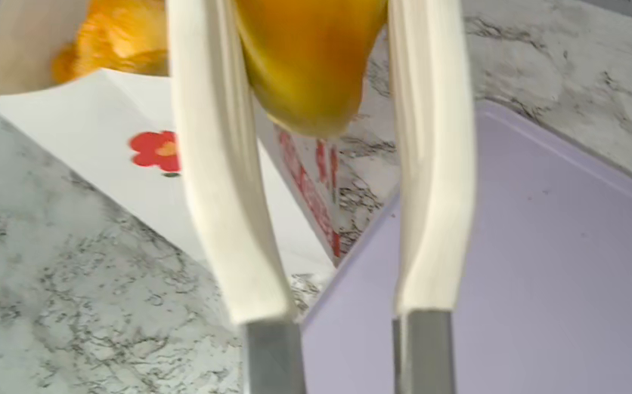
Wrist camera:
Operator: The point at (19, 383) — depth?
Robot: 47.2 cm
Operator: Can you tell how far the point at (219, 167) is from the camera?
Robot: 7.3 cm
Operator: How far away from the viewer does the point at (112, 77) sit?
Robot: 23.1 cm
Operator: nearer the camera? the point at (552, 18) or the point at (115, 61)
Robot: the point at (115, 61)
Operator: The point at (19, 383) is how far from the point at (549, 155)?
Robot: 50.6 cm
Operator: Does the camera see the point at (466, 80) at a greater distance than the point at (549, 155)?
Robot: nope
